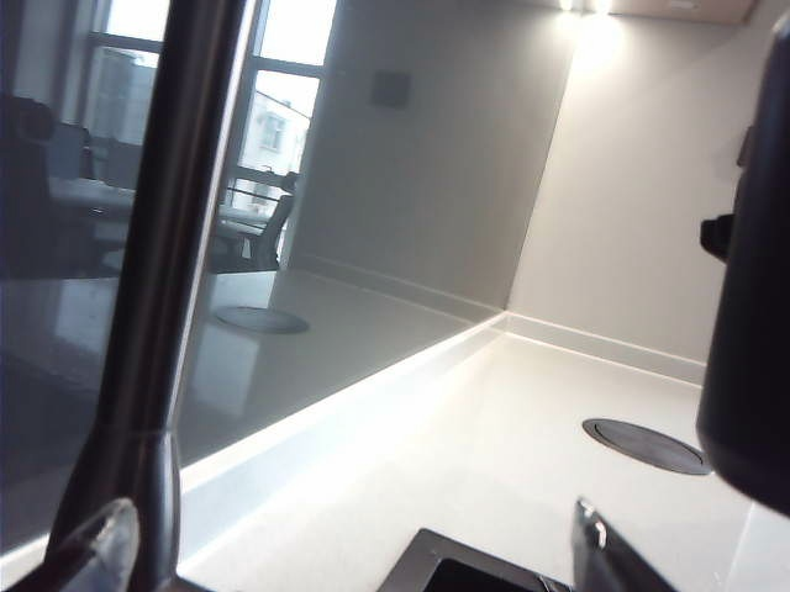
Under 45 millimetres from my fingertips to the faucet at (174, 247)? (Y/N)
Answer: N.
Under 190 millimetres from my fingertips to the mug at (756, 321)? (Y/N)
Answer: Y.
